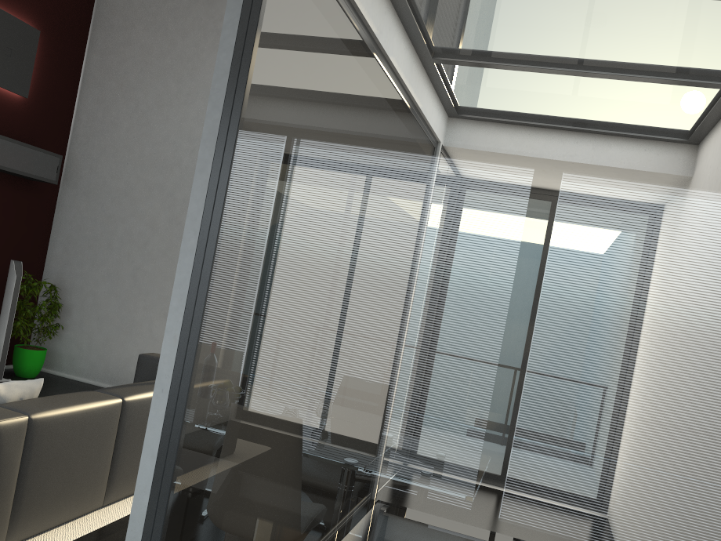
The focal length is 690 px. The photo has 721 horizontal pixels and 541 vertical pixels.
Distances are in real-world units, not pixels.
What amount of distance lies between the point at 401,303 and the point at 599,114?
2.24 ft

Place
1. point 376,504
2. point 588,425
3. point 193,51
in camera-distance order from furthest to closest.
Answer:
point 193,51
point 376,504
point 588,425

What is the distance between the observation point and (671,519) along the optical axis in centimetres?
163

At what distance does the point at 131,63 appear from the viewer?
292 inches

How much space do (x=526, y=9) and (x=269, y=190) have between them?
83 centimetres

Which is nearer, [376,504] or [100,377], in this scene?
[376,504]

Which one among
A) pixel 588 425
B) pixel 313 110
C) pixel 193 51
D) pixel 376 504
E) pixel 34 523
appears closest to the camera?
pixel 588 425

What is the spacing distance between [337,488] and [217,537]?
0.38 m

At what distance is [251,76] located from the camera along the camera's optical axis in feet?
6.53

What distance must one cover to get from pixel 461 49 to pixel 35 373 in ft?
21.2

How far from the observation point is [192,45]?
7227 millimetres

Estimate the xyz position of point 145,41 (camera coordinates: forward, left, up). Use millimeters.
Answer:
(7381, 2287, 2436)

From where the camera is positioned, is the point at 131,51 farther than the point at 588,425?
Yes

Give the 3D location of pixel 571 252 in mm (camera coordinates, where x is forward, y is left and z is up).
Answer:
(1727, -522, 43)

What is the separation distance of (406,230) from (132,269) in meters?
5.95

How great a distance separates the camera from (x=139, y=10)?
7.43 m

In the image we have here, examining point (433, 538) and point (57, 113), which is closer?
point (433, 538)

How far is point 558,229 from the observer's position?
5.71 feet

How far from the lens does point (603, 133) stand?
173 cm

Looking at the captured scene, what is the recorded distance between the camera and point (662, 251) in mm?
1672

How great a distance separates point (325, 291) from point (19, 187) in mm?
6169

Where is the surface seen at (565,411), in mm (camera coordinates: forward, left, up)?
(1705, -501, -344)

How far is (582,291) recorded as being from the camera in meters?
1.71
